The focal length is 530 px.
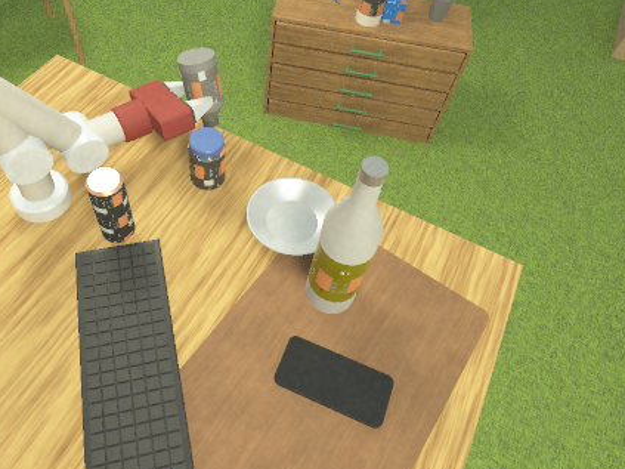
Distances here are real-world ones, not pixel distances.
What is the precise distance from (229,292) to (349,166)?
1374mm

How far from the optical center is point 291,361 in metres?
0.752

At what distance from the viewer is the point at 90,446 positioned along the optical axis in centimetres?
64.9

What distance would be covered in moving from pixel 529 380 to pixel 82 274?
1.449m

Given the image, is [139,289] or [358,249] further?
[139,289]

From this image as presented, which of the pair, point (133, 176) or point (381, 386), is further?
point (133, 176)

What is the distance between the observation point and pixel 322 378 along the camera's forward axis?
2.450 feet

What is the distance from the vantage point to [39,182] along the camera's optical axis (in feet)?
2.528

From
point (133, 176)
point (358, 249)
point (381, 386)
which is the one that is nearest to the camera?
point (358, 249)

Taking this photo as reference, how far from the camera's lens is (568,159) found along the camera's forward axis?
7.489 ft

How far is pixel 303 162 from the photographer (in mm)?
2084

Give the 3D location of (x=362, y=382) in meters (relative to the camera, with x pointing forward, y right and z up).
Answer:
(0.752, 0.067, -0.203)

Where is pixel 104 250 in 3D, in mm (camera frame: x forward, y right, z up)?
(793, -324, -25)

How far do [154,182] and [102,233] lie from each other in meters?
0.137

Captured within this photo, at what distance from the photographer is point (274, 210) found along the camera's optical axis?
891 mm

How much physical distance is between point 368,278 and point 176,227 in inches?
12.66

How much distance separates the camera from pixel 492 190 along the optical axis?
2.136 meters
